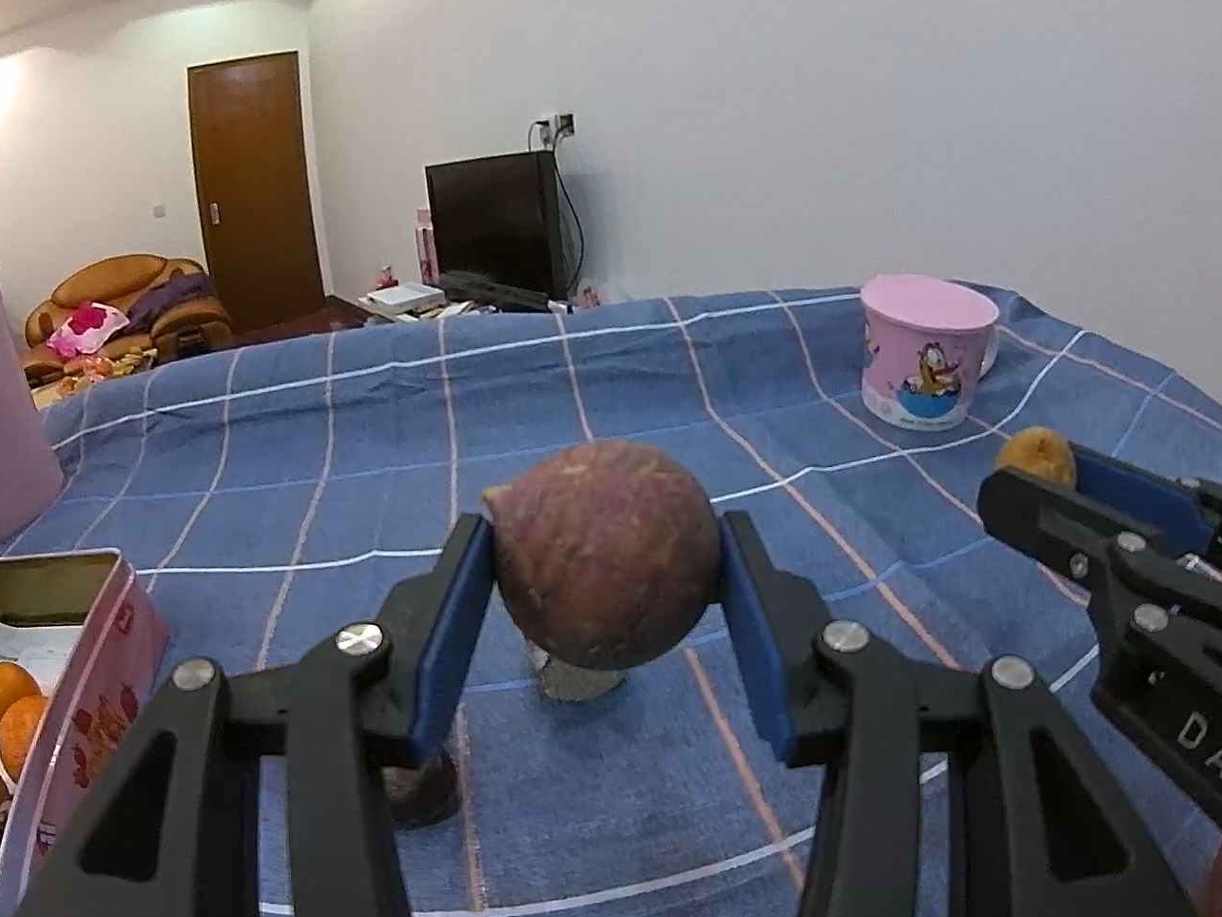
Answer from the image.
> Suppose the round purple-brown fruit at (606, 534) is centered in the frame; which way should the camera turn to center the small brown fruit at (1038, 452) instead, right or left?
right
> Which way, left or right in the image, would the small brown fruit at (1038, 452) be shoved if the round purple-brown fruit at (606, 534) were pushed straight into it?
right
> If the screen darkens row by row starting at the top, which of the round purple-brown fruit at (606, 534) or the pink cup goes dark first?
the pink cup
> If someone denied that the pink cup is nearer the camera than the round purple-brown fruit at (606, 534), would they be right or wrong?
right
> A robot must reject the incorrect claim about distance to the camera. Which does it reject: the round purple-brown fruit at (606, 534) is nearer or the pink cup is nearer?
the pink cup is nearer
> If you convert top-origin pixel y to y-up coordinates using y' = height - y, which has the smaller y', the round purple-brown fruit at (606, 534) or the pink cup?
the round purple-brown fruit
